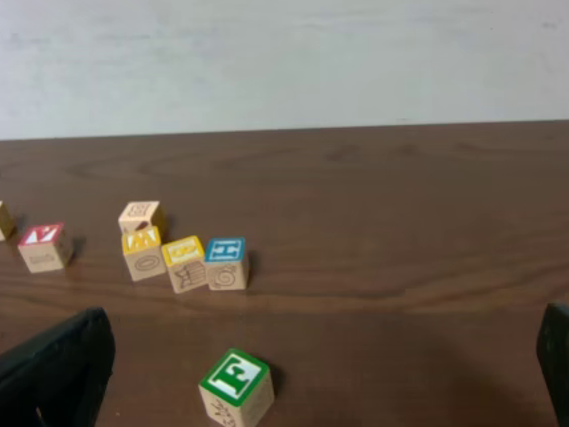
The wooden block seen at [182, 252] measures 3 centimetres across.
